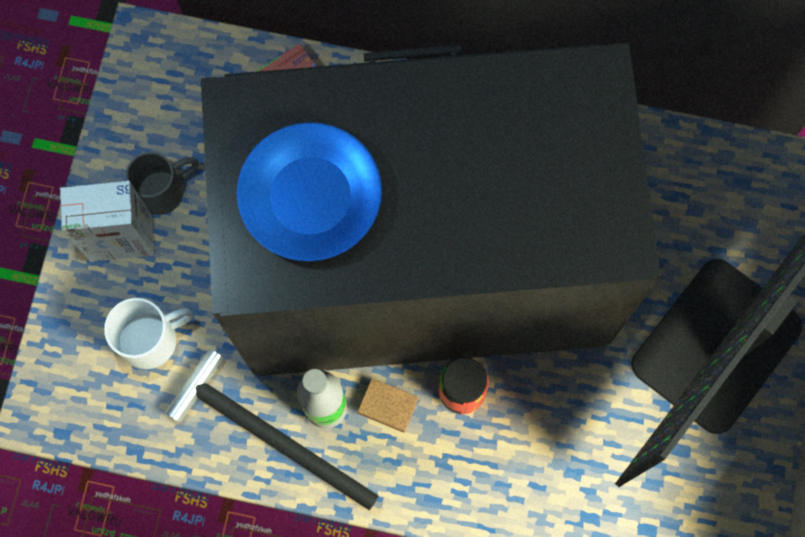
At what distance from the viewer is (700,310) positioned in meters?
1.952

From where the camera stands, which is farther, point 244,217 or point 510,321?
point 510,321

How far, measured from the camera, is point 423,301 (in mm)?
1566

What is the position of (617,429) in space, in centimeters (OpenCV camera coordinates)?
(30.7, 22.9, 192.0)

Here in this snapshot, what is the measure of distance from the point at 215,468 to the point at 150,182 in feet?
1.444

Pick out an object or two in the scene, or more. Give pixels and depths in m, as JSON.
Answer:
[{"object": "box", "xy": [387, 405], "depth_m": 1.906}, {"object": "mug", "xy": [143, 332], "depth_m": 1.955}]

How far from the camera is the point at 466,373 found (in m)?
1.833

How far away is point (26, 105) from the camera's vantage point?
9.965ft

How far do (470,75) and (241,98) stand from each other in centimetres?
27.7

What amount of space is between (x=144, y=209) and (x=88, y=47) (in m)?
1.254

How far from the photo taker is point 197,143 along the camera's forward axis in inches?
79.98

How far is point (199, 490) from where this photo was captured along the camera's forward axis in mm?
1903

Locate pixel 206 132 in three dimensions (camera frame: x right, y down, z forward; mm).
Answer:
(-234, -162, 1603)

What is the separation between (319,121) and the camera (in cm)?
160.7

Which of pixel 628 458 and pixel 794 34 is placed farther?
pixel 794 34

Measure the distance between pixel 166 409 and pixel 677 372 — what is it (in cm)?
73.7

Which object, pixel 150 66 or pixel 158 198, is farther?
pixel 150 66

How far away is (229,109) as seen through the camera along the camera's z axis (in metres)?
1.611
